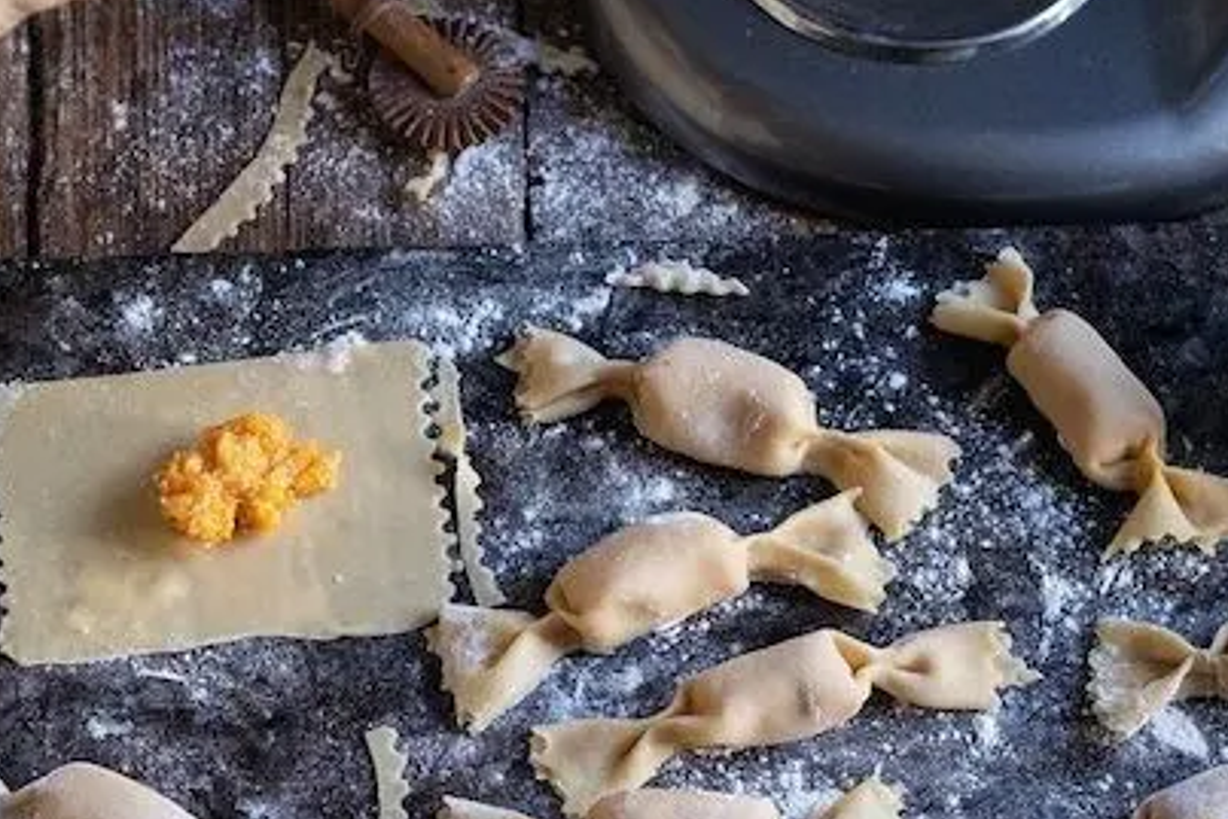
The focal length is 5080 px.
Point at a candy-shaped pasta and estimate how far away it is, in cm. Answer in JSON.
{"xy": [775, 704], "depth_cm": 118.8}
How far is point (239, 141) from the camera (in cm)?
132.1
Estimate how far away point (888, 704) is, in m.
1.200
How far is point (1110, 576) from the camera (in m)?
1.219
